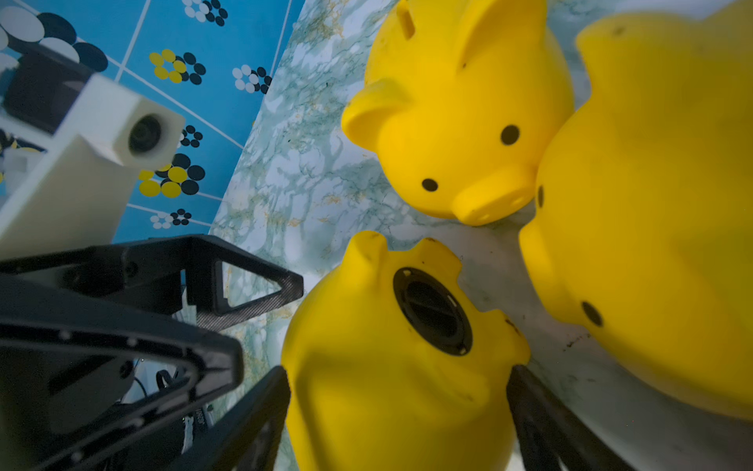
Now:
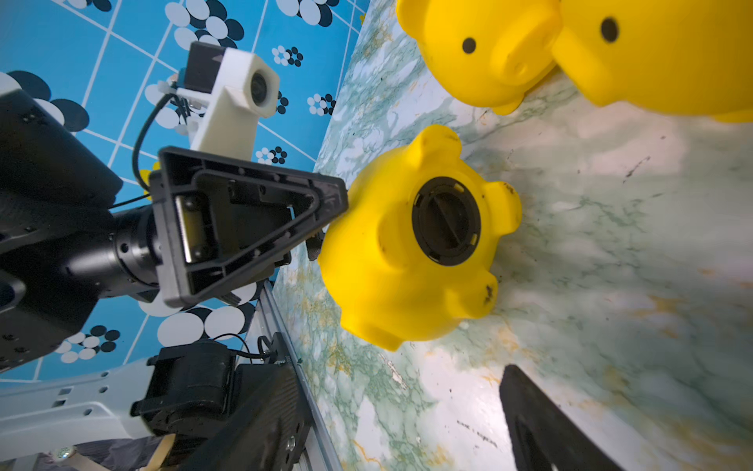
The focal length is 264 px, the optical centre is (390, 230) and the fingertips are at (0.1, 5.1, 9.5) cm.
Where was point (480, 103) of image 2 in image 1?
[434, 214]
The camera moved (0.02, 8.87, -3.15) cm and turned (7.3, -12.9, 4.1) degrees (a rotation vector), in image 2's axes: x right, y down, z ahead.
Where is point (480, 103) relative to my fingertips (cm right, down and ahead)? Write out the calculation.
In image 1: (434, 214)
Lens distortion: small
Without the rotation = (434, 214) rotated by (-7.3, 12.9, -4.1) degrees = (498, 242)
Disparity in y = 242 − 103 = 139 px
Pixels from centre = 242 − 230 = 12 px
Depth = (focal length × move down − pixels from centre × move ahead) / disparity = (264 × 8.87 − 12 × (-3.15)) / 139 = (2341.68 − (-37.8)) / 139 = 2379.48 / 139 = 17.1 cm
Right of the camera ≈ 5.8 cm
Down from the camera ≈ -7.7 cm
From the fingertips = (right, down, depth) − fingertips = (5.8, -7.7, 17.1) − (0.1, 5.1, 9.5) = (5.7, -12.8, 7.6) cm
Would the fingertips close on that exact spot? no
